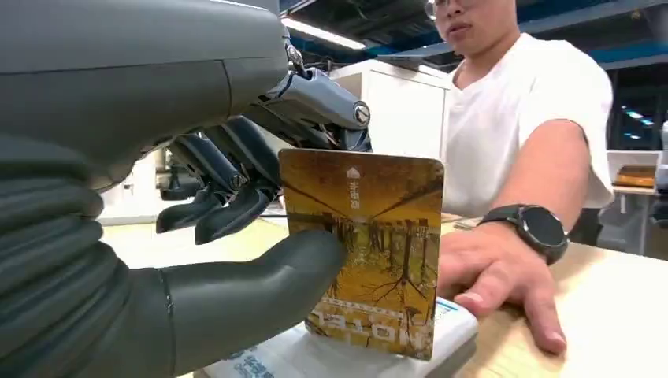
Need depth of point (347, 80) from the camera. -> Relative to the camera, point (347, 80) sits at a depth of 551 mm.
